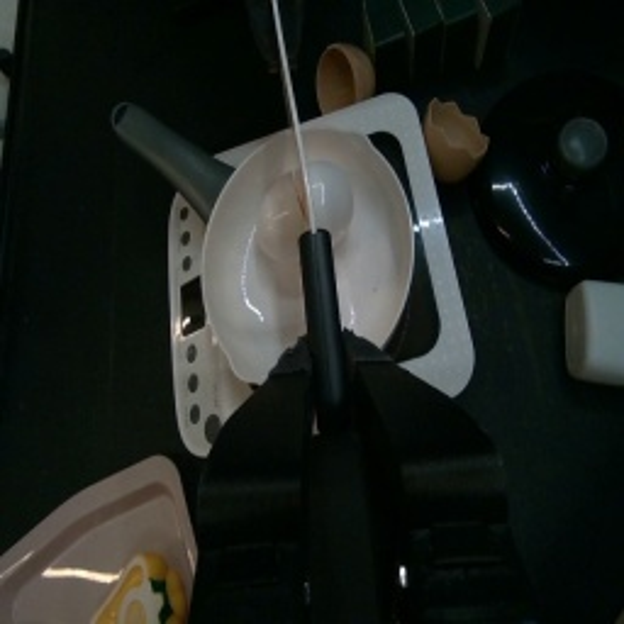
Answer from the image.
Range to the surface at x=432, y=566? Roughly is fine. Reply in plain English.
The surface at x=432, y=566 sits about 3 inches away.
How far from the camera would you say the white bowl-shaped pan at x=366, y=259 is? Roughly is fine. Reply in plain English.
The camera is 9 inches from the white bowl-shaped pan at x=366, y=259.
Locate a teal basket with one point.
I don't see any teal basket in this image.
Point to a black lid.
x=559, y=171
